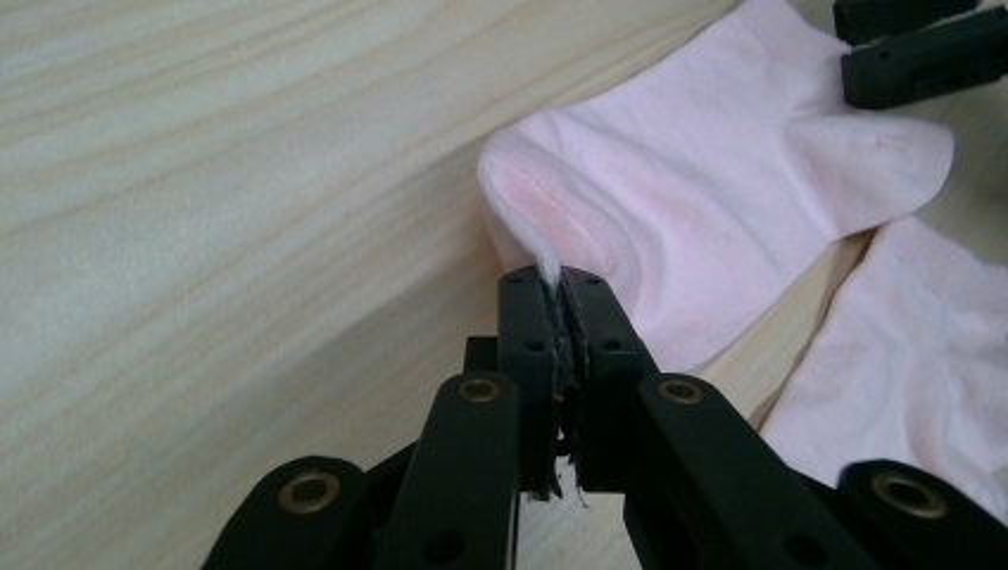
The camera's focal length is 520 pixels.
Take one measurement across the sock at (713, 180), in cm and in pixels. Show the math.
True size ≈ 8.0 cm
Edge pixels: (638, 77), (789, 284)
Apparent size = √((789 − 638)² + (284 − 77)²) = 256 px
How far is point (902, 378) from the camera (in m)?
0.165
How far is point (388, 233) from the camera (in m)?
0.122
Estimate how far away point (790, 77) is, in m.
0.178
